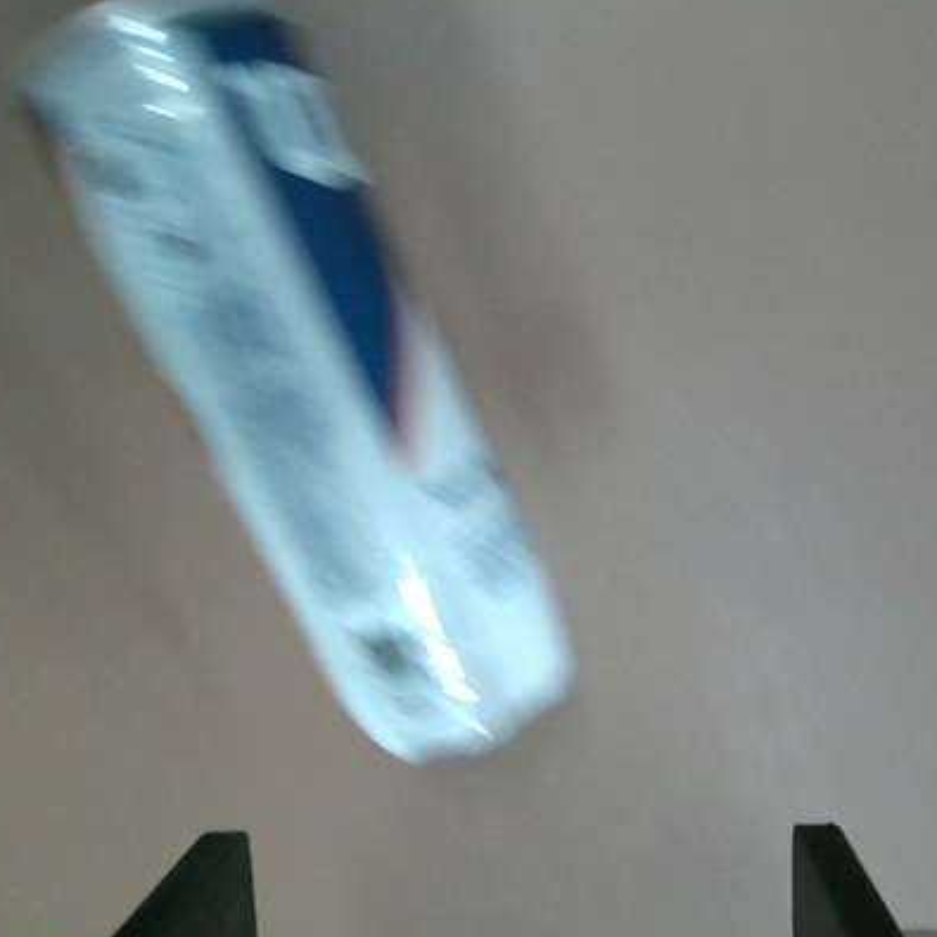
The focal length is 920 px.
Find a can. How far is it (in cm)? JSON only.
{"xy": [212, 171], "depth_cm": 20.2}
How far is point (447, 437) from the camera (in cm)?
23.6
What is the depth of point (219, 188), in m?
0.203
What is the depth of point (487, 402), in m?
0.314
